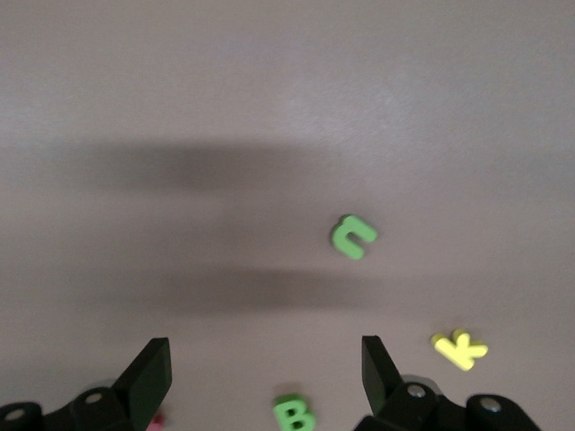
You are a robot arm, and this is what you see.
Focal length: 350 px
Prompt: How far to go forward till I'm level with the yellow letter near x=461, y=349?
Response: 2.8 inches

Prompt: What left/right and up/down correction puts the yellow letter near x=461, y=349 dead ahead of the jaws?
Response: right 5.2 inches, down 1.6 inches

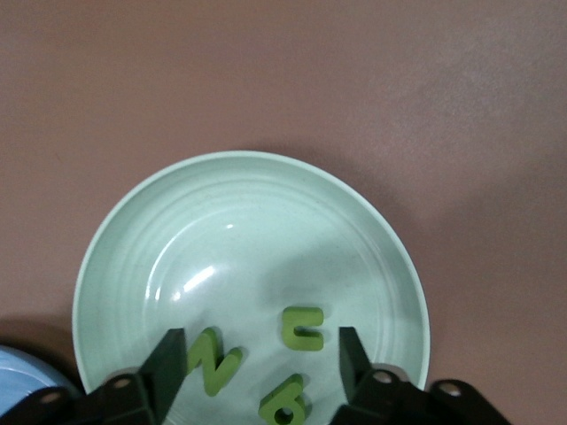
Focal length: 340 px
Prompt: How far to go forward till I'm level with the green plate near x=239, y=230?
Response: 1.8 inches

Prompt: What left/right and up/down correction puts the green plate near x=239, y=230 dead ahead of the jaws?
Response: left 0.6 inches, up 1.8 inches

